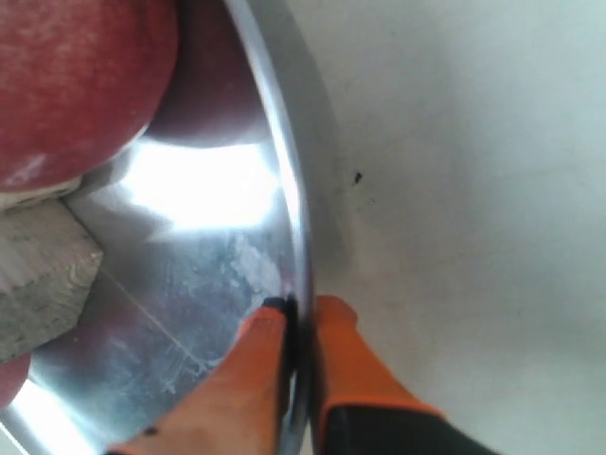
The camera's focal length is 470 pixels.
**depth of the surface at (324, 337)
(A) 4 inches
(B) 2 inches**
(A) 4 inches

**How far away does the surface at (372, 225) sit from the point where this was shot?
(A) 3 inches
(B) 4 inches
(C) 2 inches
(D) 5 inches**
(D) 5 inches

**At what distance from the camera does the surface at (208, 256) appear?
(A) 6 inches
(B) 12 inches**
(A) 6 inches

